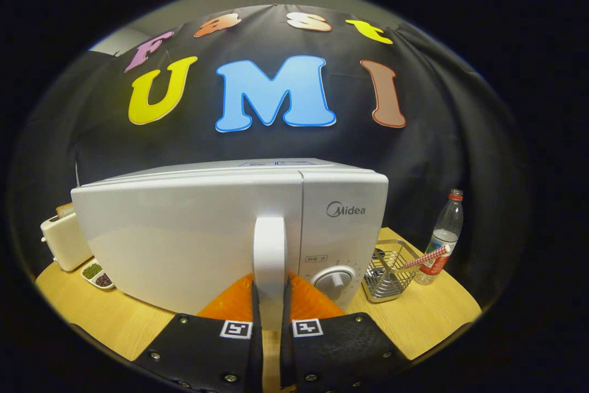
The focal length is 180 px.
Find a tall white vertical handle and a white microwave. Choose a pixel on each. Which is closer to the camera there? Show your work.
Tall white vertical handle: pixel (270, 251), depth ~ 10.5 cm
White microwave: pixel (190, 234), depth ~ 12.7 cm
Depths: 10.5 < 12.7
Closer: tall white vertical handle
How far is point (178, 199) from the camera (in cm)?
11.9
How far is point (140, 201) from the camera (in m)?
0.121
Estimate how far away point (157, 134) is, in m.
0.466
